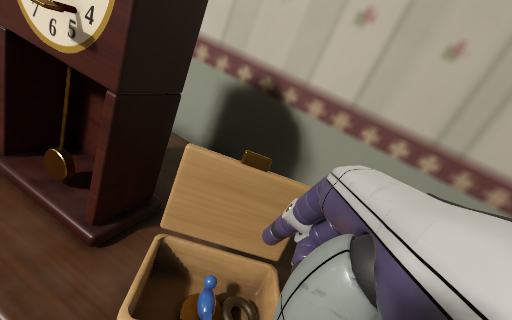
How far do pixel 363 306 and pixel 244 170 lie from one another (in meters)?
0.20

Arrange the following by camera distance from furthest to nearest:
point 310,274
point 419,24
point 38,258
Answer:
point 419,24 → point 38,258 → point 310,274

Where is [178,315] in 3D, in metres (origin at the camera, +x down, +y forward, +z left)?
(0.152, 0.256, 0.076)

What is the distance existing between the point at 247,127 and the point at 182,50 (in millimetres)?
333

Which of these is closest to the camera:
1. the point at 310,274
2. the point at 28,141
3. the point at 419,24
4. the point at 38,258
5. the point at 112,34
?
the point at 310,274

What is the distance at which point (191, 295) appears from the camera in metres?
0.27

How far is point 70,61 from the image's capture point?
26.4 cm

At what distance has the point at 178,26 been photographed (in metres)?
0.28

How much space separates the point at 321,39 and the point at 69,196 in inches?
19.65

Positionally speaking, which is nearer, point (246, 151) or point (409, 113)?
point (246, 151)

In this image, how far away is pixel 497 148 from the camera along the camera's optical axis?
448mm

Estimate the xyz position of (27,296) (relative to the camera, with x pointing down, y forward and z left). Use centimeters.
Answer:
(12.9, 24.8, 21.6)

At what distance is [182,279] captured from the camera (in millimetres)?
292

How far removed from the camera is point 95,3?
0.23m

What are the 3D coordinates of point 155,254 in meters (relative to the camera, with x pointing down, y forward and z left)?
(0.097, 0.269, 0.103)

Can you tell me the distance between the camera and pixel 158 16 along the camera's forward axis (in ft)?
0.81

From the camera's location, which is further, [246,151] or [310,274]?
[246,151]

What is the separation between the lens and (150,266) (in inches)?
10.19

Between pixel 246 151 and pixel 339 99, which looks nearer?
pixel 246 151

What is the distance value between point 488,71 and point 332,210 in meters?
0.50

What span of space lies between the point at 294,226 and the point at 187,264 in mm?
182

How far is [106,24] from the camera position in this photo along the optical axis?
0.23 metres

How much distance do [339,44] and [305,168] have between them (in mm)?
260
